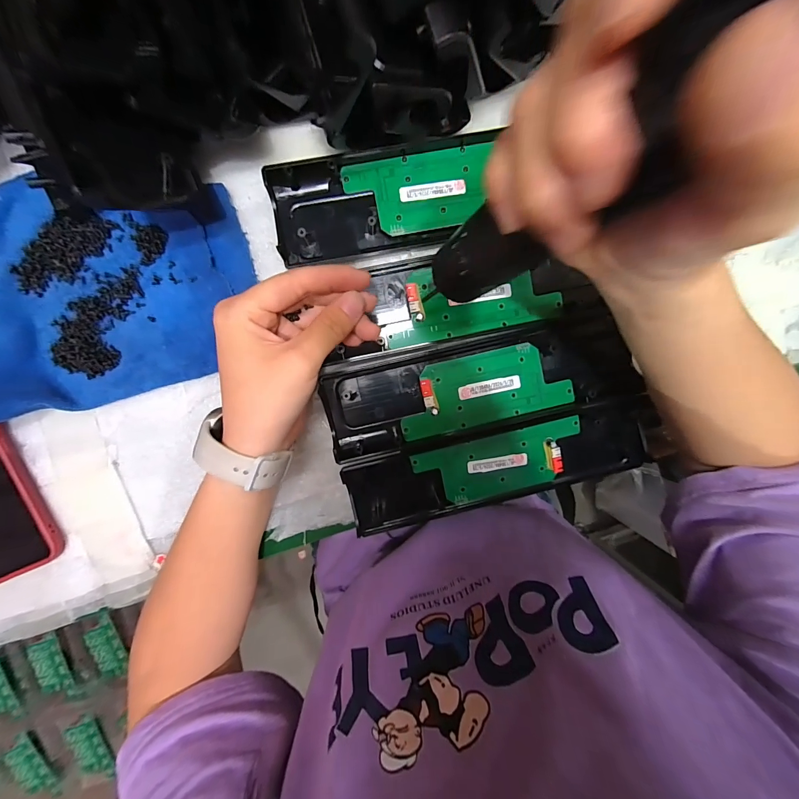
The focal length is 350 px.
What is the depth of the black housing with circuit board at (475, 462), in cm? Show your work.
Edges: (350, 502), (640, 431)
Real span ~ 24.5 cm
Span in the image = sqrt((640 - 350)**2 + (502 - 431)**2) = 299 px
Distance from the camera = focal length * real span / span in the image = 350 * 24.5 / 299 = 28.7 cm
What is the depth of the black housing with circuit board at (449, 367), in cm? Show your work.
Edges: (325, 414), (624, 345)
Real span ~ 23.8 cm
Span in the image = sqrt((624 - 325)**2 + (414 - 345)**2) = 307 px
Distance from the camera = focal length * real span / span in the image = 350 * 23.8 / 307 = 27.1 cm
